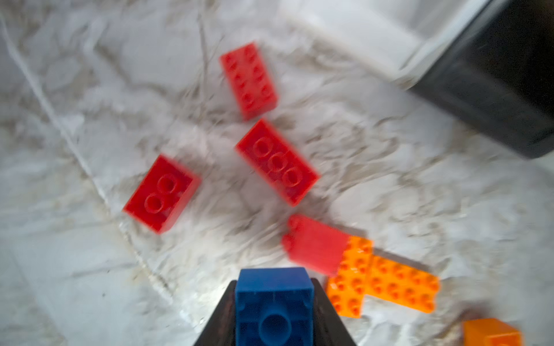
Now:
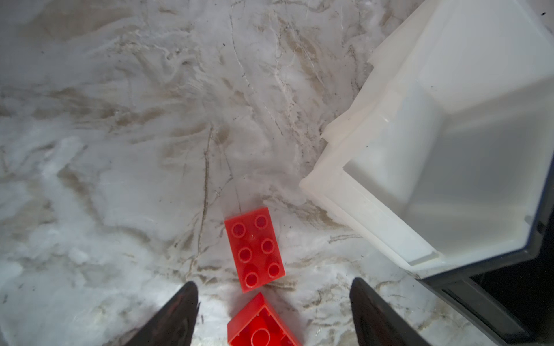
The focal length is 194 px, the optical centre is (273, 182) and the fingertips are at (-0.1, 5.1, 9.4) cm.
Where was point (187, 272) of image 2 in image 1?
[199, 117]
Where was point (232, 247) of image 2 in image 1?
[228, 80]
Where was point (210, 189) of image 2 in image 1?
[207, 48]
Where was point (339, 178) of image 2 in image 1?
out of view
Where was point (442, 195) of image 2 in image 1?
out of view
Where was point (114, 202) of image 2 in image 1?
[136, 66]
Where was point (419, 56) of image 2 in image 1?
out of view
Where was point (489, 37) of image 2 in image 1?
out of view
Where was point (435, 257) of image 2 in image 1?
[424, 43]
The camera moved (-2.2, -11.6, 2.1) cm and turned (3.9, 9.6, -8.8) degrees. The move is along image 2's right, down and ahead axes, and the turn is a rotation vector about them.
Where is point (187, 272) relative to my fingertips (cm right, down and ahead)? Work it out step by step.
Same point in image 1: (199, 117)
Lens distortion: small
Corrected for the turn = (199, 117) rotated by (-3.9, -9.6, 8.8) degrees = (172, 113)
Parallax in y = 113 - 272 = -159 px
Pixels from centre = 113 - 182 = -69 px
Depth = (focal length * move down - pixels from centre * move ahead) / parallax = (194 * (-11.6) - (-69) * 2.1) / (-159) = (-2250.4 - (-144.9)) / (-159) = -2105.5 / (-159) = 13.2 cm
Right of the camera ≈ -5.8 cm
Down from the camera ≈ 5.7 cm
From the fingertips = (right, down, depth) - fingertips = (-5.8, 5.7, 13.2) - (-0.1, 5.1, 9.4) = (-5.7, 0.6, 3.8) cm
Between the fingers? no
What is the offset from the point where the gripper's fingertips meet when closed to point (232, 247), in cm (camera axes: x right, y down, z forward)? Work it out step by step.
Same point in image 1: (228, 80)
Lens distortion: small
Corrected for the turn = (228, 80) rotated by (-3.9, -9.6, 8.8) degrees = (210, 84)
Parallax in y = 84 - 247 = -163 px
Pixels from centre = 84 - 182 = -98 px
Depth = (focal length * move down - pixels from centre * move ahead) / parallax = (194 * (-11.6) - (-98) * 2.1) / (-163) = (-2250.4 - (-205.8)) / (-163) = -2044.6 / (-163) = 12.5 cm
Right of the camera ≈ -2.6 cm
Down from the camera ≈ 3.9 cm
From the fingertips = (right, down, depth) - fingertips = (-2.6, 3.9, 12.5) - (-0.1, 5.1, 9.4) = (-2.5, -1.2, 3.1) cm
Between the fingers? no
